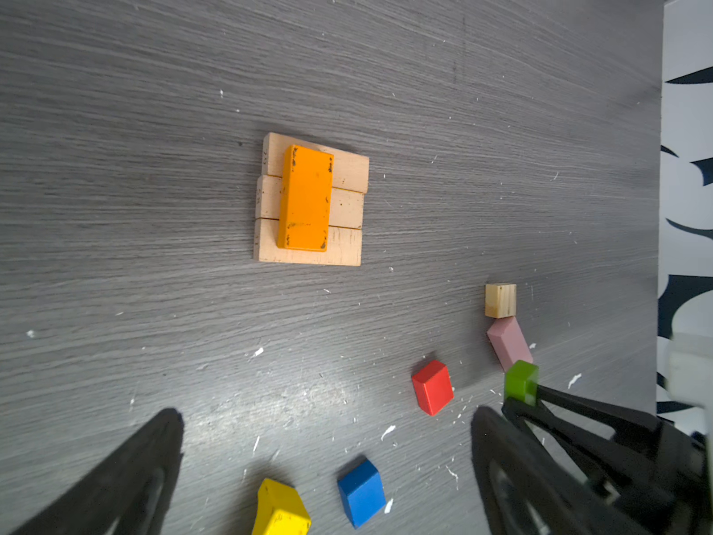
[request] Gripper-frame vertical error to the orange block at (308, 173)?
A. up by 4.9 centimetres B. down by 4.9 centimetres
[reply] A
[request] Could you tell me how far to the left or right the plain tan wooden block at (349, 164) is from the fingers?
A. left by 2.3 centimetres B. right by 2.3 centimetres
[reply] B
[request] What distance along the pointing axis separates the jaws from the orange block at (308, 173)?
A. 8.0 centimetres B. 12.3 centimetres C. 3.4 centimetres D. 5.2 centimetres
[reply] B
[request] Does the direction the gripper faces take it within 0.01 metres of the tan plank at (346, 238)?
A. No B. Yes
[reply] A
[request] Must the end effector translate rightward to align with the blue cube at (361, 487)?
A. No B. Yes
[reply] B
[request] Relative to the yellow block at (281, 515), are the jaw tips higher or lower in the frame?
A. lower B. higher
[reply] B
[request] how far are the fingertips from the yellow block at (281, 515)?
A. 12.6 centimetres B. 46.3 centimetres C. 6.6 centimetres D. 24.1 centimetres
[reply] A
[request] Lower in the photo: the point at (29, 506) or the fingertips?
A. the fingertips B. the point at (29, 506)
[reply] B
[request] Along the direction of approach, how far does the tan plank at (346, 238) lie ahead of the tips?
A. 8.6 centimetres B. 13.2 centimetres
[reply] B
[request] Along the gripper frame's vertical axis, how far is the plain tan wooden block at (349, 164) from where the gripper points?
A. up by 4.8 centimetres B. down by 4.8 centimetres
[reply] A
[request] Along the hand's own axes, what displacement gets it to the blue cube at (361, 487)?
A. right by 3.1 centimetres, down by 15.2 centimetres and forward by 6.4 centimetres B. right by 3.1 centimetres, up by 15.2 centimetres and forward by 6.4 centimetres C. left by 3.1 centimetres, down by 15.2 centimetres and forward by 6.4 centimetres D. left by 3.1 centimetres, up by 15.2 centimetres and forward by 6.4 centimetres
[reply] A
